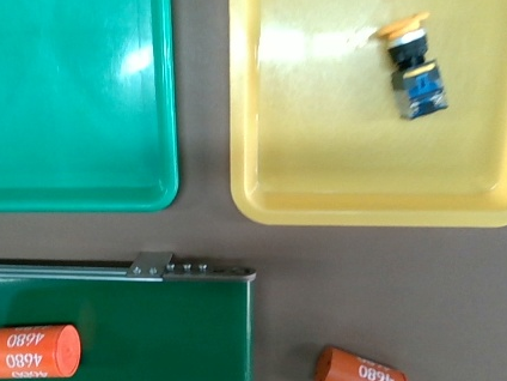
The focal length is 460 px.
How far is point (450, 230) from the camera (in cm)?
42.9
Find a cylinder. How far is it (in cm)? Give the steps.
Position in the image: (12, 351)
Endpoints: (29, 326), (29, 378)
Size in the image = 378 − 326 = 52 px
Real size ≈ 4.7 cm
Distance from the camera = focal length × real size ÷ size in the image = 460 × 4.7 ÷ 52 = 41.6 cm
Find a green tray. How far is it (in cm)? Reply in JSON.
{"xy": [41, 40], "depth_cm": 43.3}
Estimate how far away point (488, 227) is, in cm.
42.3
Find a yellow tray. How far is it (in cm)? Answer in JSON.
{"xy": [325, 153], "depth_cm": 42.6}
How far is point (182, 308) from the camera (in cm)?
41.6
